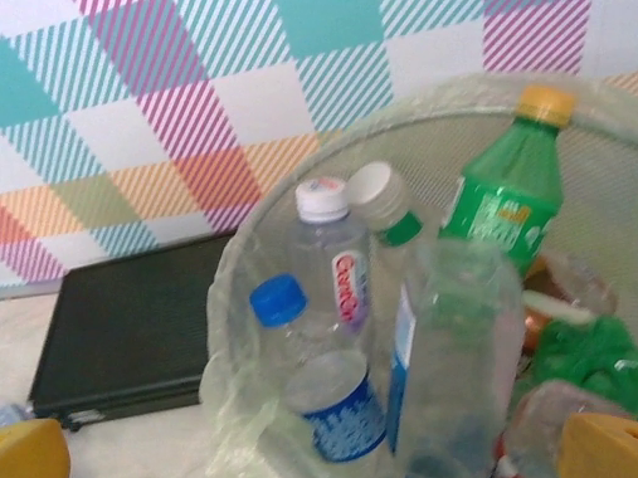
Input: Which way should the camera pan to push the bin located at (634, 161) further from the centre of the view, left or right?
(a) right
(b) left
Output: (b) left
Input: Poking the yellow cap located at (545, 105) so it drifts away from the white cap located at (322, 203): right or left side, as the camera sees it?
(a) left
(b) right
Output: (a) left
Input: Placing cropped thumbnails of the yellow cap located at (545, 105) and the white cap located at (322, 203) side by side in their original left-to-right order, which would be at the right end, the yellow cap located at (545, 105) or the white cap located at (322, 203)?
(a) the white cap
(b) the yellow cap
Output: (b) the yellow cap
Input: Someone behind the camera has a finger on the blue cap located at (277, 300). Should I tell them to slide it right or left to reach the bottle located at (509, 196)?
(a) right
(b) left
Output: (a) right
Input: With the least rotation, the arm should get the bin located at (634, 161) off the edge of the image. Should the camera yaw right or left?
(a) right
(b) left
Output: (b) left
